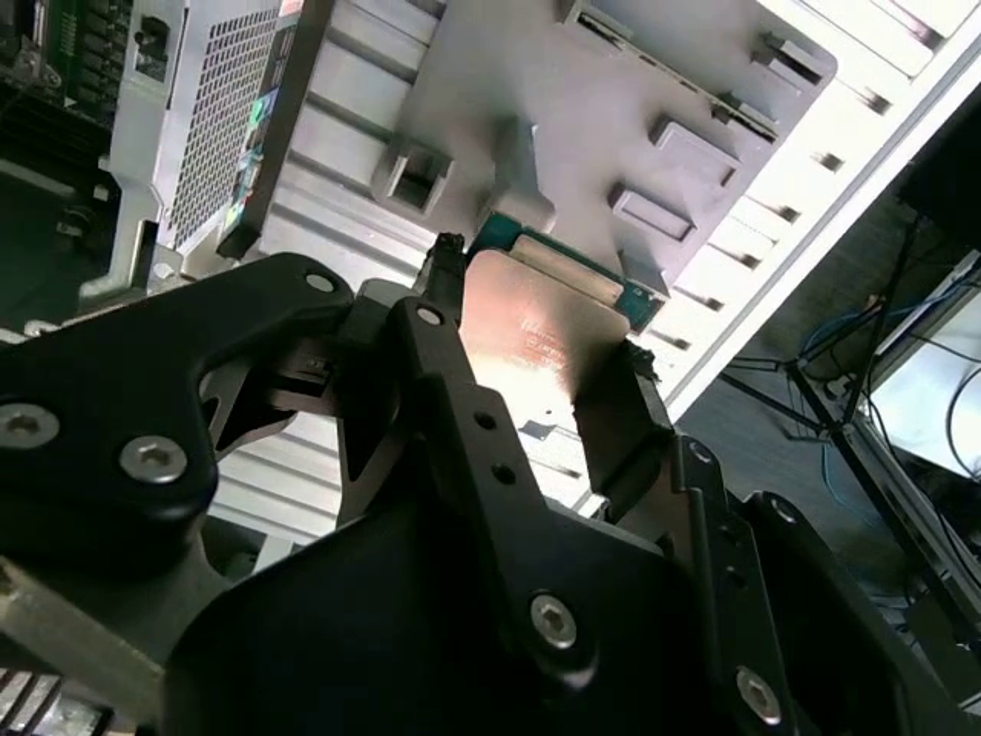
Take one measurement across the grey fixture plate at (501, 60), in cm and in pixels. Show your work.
Real size ≈ 22.3 cm
Edge pixels: (419, 76), (771, 155)
Size in the image = √((771 - 419)² + (155 - 76)²) = 361 px
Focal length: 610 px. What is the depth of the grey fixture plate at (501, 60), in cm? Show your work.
Depth = focal length · real size / size in the image = 610 · 22.3 / 361 = 37.7 cm
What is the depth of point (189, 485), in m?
0.062
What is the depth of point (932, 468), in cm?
160.3
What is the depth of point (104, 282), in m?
0.275
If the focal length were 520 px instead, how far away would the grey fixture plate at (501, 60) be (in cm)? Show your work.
Depth = focal length · real size / size in the image = 520 · 22.3 / 361 = 32.1 cm
